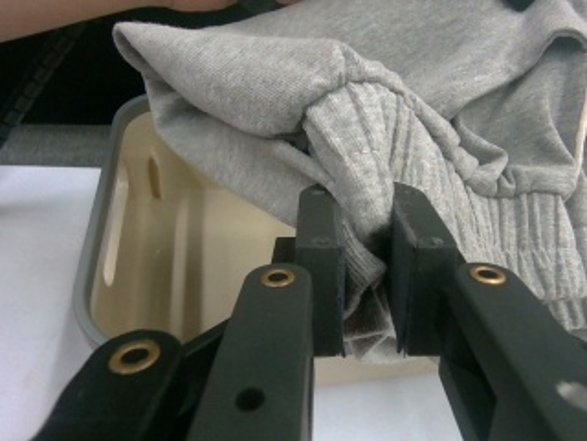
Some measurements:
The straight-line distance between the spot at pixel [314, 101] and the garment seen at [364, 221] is 3.3cm.
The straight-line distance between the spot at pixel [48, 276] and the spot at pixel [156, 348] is 26.6cm.
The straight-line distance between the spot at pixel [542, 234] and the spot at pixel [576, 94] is 5.4cm.
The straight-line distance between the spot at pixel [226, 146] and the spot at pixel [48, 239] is 23.3cm.
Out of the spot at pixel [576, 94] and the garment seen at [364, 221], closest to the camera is the garment seen at [364, 221].
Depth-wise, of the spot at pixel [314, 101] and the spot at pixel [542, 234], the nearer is the spot at pixel [314, 101].
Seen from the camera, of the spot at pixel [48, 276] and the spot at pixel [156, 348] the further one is the spot at pixel [48, 276].
